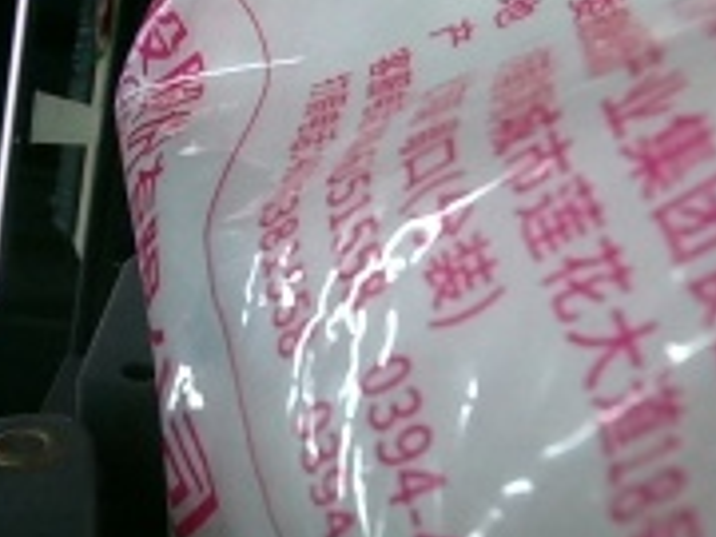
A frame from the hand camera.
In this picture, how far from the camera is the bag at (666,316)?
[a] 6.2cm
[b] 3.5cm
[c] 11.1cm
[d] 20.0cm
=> [a] 6.2cm
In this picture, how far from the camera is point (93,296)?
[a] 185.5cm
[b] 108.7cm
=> [b] 108.7cm
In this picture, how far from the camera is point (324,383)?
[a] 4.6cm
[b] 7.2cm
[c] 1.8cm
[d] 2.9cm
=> [b] 7.2cm
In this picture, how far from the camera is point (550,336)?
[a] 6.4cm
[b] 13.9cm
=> [a] 6.4cm
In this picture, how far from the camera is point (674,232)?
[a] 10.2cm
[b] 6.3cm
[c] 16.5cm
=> [b] 6.3cm
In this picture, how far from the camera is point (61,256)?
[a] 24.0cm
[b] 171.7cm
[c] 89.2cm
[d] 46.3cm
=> [b] 171.7cm
